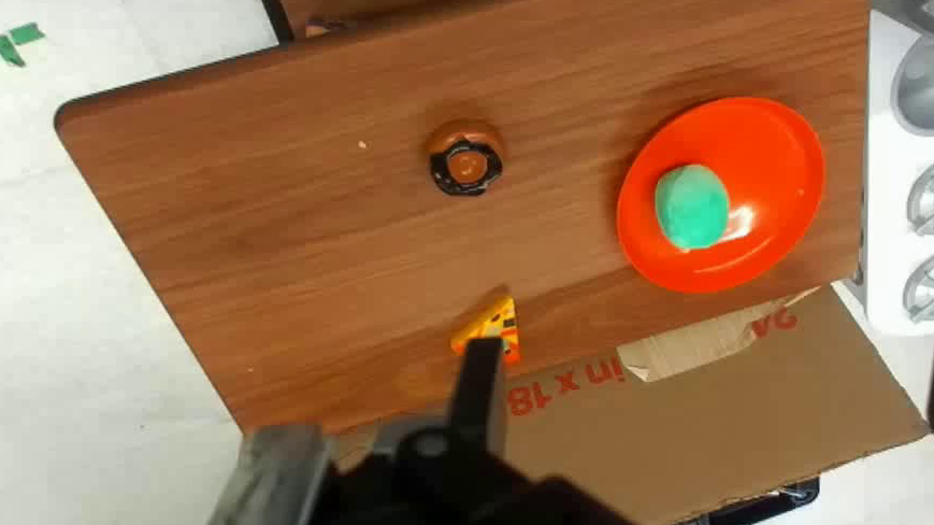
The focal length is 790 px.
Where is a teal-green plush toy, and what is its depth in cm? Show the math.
Location: (692, 196)
Edge pixels: (687, 166), (698, 249)
Size in the image = √((698 − 687)² + (249 − 166)²) = 84 px
Actual size ≈ 6.9 cm
Depth = focal length × actual size / size in the image = 790 × 6.9 / 84 = 64.9 cm
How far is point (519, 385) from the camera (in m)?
0.80
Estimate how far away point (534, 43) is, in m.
0.57
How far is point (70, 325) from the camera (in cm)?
139.6
